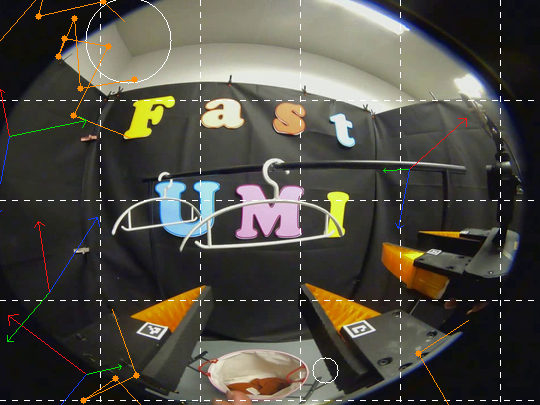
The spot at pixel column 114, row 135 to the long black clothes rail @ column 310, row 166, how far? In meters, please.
1.099 m
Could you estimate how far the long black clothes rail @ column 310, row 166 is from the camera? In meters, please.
0.338 m
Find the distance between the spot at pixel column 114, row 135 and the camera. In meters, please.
0.682 m
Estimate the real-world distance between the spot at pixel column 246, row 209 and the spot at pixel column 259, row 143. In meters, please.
0.405 m
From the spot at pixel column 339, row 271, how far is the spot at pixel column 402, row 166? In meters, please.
0.962 m
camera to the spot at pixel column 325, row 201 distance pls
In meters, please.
0.983 m
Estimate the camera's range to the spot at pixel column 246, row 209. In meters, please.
0.884 m
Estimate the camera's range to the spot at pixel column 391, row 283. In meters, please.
0.850 m
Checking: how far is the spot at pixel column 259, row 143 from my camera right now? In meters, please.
0.925 m
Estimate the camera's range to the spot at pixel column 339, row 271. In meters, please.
1.014 m
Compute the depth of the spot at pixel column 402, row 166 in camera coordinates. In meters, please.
0.266 m
